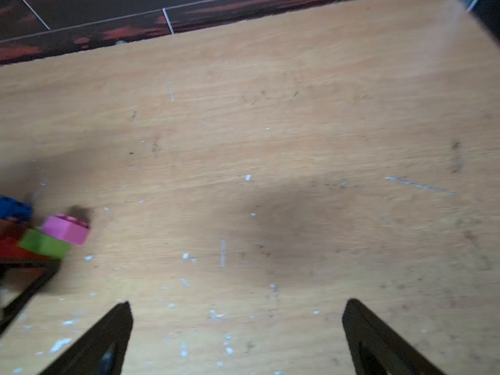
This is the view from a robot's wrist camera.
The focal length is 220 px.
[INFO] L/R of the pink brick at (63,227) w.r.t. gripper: left
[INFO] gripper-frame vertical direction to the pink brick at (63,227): down
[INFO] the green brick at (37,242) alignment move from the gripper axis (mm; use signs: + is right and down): -208, 68
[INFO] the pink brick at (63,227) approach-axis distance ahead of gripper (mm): 138
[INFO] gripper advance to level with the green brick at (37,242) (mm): 123
